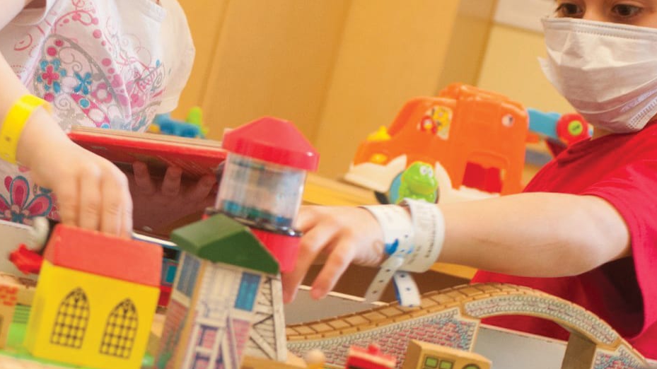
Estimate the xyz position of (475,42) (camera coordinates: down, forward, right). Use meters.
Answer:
(-0.50, 3.70, 0.51)

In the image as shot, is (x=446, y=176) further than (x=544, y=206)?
Yes

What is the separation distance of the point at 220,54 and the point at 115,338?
214 cm

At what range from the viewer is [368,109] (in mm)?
3593

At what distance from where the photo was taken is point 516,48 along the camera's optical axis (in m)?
3.75

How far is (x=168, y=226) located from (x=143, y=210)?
0.18 ft

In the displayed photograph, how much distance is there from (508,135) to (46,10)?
3.81 feet

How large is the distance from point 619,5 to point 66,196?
82cm

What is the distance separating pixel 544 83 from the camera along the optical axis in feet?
12.1

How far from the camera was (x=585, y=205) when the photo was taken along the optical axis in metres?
1.09

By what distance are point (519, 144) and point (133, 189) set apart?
46.1 inches

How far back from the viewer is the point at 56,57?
123 centimetres

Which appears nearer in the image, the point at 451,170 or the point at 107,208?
the point at 107,208

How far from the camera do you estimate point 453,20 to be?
342 centimetres

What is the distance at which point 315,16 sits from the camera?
3.35 m

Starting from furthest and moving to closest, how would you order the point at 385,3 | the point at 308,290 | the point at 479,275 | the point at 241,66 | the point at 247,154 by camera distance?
the point at 385,3 → the point at 241,66 → the point at 479,275 → the point at 308,290 → the point at 247,154

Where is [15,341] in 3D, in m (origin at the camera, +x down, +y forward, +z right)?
(0.11, 0.68, -0.21)

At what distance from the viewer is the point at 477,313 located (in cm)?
95

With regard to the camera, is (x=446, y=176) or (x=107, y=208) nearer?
(x=107, y=208)

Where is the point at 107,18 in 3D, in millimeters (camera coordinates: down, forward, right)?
(-207, 1254, -276)

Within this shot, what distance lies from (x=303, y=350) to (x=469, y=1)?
2.82 metres

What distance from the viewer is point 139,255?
679mm

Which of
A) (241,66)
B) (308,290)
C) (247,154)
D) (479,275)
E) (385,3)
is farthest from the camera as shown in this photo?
(385,3)
